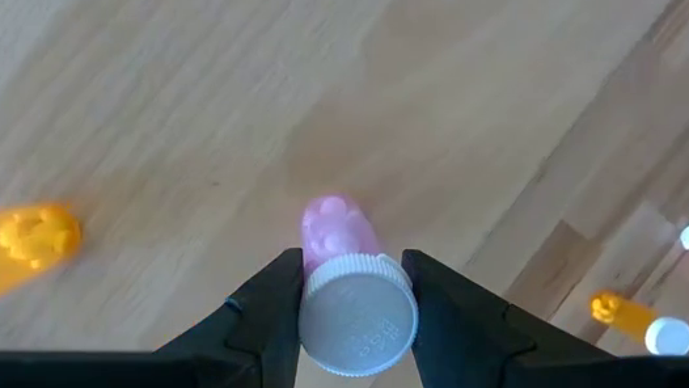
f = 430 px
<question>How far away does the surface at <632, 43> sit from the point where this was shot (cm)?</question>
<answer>around 16.0 cm</answer>
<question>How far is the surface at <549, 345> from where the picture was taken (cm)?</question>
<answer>around 6.3 cm</answer>
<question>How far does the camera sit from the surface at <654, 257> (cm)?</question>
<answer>around 34.0 cm</answer>
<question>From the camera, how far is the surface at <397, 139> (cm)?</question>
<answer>around 15.3 cm</answer>
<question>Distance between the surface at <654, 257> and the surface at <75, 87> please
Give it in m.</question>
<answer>around 0.397 m</answer>
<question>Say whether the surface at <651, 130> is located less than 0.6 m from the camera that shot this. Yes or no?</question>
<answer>yes</answer>
